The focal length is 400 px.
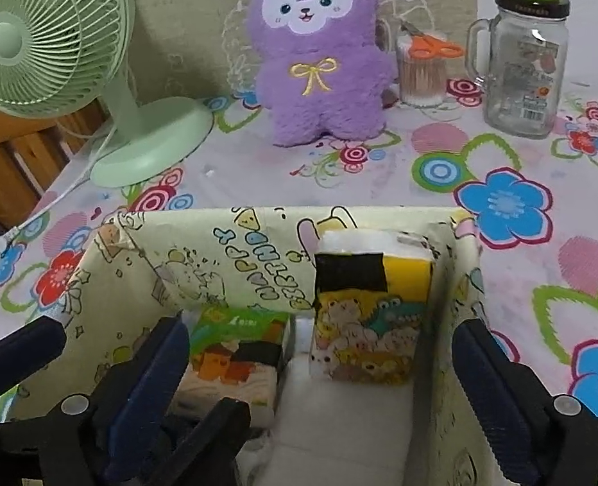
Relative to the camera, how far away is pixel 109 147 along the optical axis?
17.19 inches

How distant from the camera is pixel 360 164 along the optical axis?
1.160 feet

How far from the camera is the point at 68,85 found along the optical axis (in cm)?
29.8

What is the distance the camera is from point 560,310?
0.708 ft

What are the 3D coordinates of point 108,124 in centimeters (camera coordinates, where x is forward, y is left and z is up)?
(54.6, 29.9, 18.0)

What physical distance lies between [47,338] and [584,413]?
0.586 feet

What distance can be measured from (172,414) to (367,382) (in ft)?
0.333

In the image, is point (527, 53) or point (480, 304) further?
point (527, 53)

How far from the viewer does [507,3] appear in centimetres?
25.7

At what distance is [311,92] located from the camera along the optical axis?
1.142 feet

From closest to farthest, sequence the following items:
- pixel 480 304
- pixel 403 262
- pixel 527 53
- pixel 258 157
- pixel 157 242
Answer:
pixel 480 304 → pixel 403 262 → pixel 157 242 → pixel 527 53 → pixel 258 157

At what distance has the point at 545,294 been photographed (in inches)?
8.91

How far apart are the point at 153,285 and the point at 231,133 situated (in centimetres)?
25.4

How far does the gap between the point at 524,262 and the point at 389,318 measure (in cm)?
14.5

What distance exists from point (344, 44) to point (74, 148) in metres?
0.481

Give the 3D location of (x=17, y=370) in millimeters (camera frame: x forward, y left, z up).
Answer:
(119, 110, -51)

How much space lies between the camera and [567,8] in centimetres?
23.7

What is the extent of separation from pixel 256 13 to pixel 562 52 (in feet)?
0.983

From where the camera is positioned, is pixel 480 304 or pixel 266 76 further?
pixel 266 76

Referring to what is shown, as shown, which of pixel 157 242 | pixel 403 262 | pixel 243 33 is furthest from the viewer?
pixel 243 33

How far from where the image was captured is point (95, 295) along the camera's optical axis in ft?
0.636

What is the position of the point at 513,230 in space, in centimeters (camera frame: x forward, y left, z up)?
(26.7, -16.1, 0.7)

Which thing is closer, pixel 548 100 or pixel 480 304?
pixel 480 304
